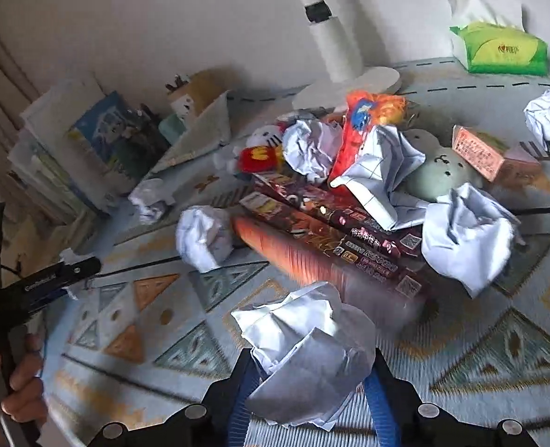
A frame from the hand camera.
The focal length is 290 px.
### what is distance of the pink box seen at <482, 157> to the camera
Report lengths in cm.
Approximately 14.4 cm.

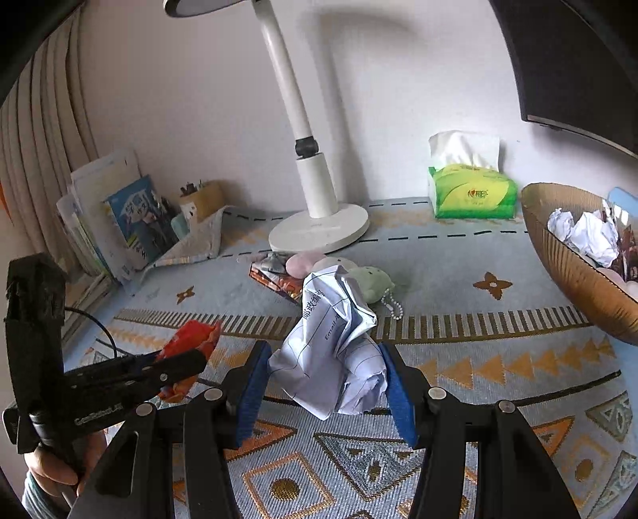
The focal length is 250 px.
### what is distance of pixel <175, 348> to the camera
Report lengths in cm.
Approximately 15.8 cm.

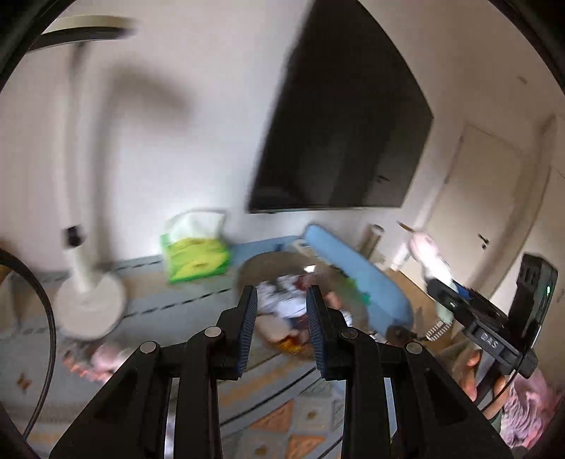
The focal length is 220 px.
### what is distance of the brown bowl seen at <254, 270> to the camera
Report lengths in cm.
Approximately 42.0 cm.

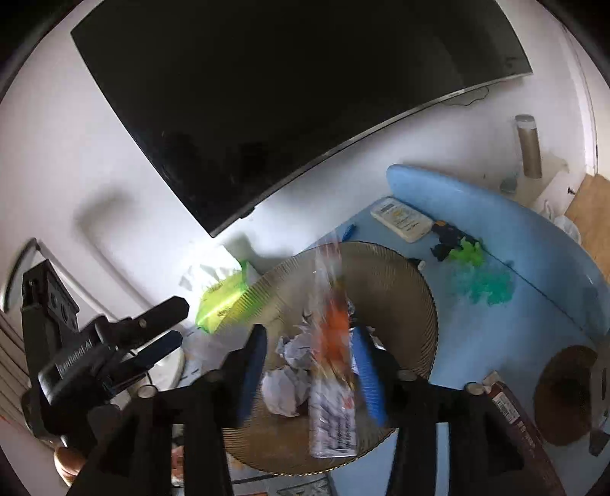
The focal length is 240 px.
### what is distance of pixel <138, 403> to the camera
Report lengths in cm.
Approximately 5.5 cm.

